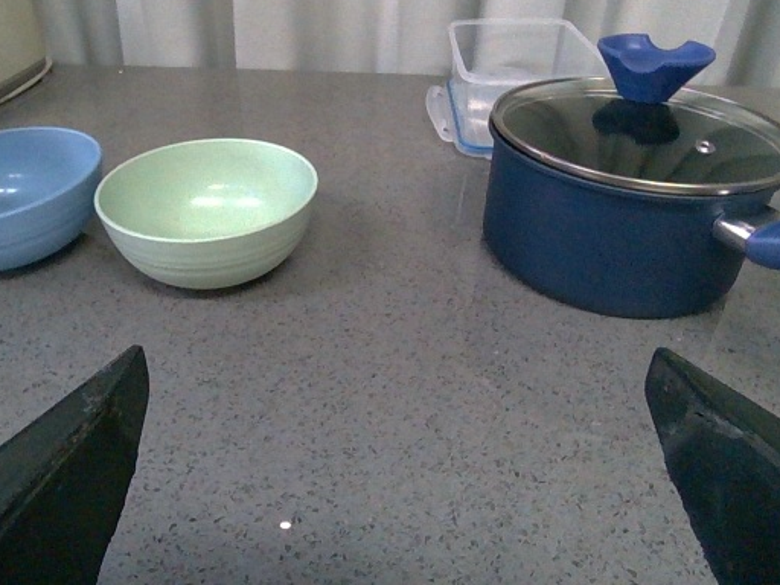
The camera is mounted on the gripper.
Measured against the claw, the blue bowl at column 15, row 188 lies left.
Measured left/right from the fingertips, the green bowl at column 210, row 212 sits 0.098 meters left.
